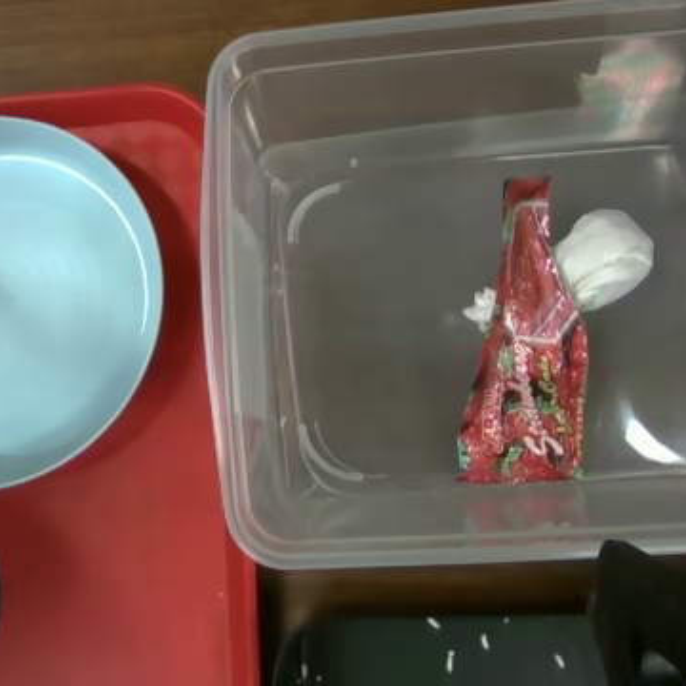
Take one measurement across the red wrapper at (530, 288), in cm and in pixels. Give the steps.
Physical span: about 13.2 cm
Edge pixels: (518, 482), (537, 177)
Span in the image = sqrt((537 - 518)^2 + (482 - 177)^2) = 306 px
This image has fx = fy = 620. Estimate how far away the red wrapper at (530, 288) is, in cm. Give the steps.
Distance = focal length * physical span / span in the image = 620 * 13.2 / 306 = 26.7 cm
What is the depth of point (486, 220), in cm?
30.7
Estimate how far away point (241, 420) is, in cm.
20.7
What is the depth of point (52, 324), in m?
0.312
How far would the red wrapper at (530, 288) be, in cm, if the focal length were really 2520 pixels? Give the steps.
Distance = focal length * physical span / span in the image = 2520 * 13.2 / 306 = 108.7 cm
